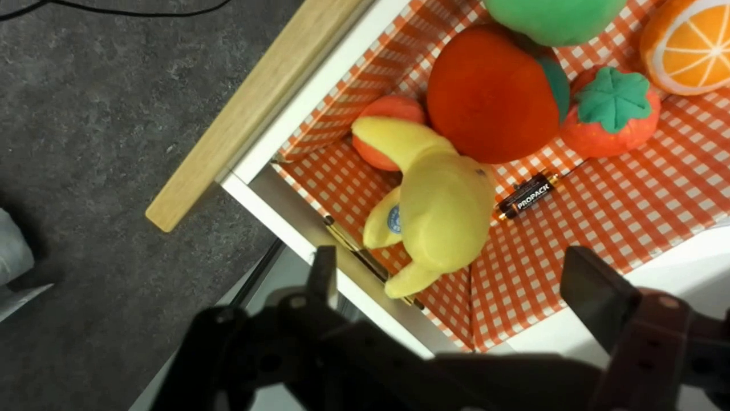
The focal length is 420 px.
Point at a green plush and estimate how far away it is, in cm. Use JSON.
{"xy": [559, 17], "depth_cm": 18.8}
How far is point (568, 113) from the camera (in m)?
0.262
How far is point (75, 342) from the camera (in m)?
1.673
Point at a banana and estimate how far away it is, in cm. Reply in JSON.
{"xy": [445, 211], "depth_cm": 20.2}
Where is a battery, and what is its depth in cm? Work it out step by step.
Pixel: (527, 194)
Edge pixels: (498, 214), (554, 172)
Span in the image = sqrt((554 - 498)^2 + (214 - 172)^2) = 70 px
Actual span: about 5.0 cm
Depth = focal length * actual span / span in the image = 420 * 5.0 / 70 = 30.0 cm
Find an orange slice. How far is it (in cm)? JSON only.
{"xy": [693, 48], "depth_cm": 22.9}
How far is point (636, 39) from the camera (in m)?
0.266
